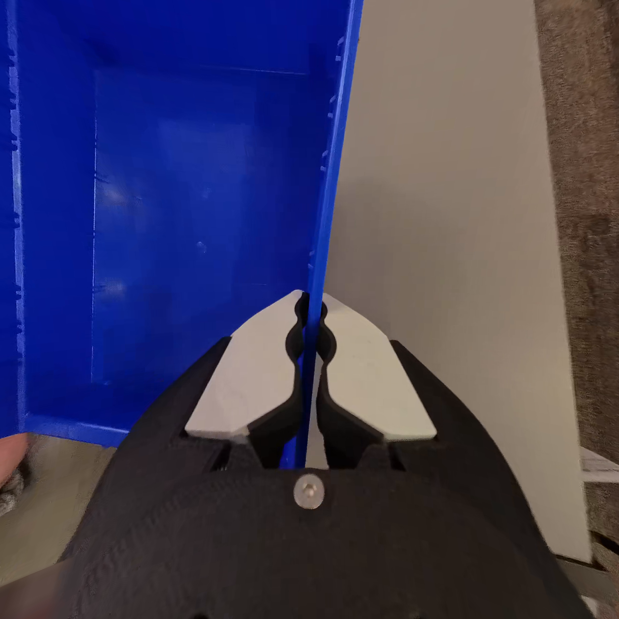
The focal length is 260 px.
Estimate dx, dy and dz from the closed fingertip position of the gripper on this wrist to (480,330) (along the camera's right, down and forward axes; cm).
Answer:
(13.6, 2.4, 6.2)

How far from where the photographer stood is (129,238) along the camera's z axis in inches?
8.23

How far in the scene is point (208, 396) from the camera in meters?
0.073

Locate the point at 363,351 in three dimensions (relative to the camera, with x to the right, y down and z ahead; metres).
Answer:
(0.019, 0.015, 0.089)

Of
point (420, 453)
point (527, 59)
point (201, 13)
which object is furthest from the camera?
point (527, 59)

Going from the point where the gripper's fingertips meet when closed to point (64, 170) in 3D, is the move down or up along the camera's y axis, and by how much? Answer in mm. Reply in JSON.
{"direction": "up", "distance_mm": 93}

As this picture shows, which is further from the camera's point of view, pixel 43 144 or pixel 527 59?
pixel 527 59

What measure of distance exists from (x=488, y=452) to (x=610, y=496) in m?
1.241

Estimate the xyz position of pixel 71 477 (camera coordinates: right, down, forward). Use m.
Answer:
(-0.255, 0.181, 0.279)

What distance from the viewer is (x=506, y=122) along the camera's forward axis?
0.223 metres

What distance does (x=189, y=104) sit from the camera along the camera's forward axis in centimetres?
19.3

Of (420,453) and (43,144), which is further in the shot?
(43,144)

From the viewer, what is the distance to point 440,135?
0.770 feet

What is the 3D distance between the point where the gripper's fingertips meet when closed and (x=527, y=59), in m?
0.293

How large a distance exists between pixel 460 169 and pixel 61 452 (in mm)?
496

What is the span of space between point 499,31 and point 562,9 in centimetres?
139.7

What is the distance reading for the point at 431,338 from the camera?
0.215 meters

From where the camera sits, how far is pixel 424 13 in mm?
254

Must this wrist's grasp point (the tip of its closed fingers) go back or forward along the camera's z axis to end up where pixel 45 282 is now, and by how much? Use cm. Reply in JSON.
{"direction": "forward", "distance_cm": 4.0}

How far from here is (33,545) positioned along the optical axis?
0.913 feet

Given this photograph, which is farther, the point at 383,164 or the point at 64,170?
the point at 383,164

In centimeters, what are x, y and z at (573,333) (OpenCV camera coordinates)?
(85.9, 7.9, 84.5)

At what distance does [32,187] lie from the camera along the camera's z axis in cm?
17.1

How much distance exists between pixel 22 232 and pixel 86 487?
0.861ft

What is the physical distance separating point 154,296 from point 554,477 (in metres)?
0.327

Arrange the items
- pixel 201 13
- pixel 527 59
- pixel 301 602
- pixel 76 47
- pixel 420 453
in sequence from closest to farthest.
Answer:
pixel 301 602, pixel 420 453, pixel 201 13, pixel 76 47, pixel 527 59

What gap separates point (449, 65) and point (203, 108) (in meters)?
0.228
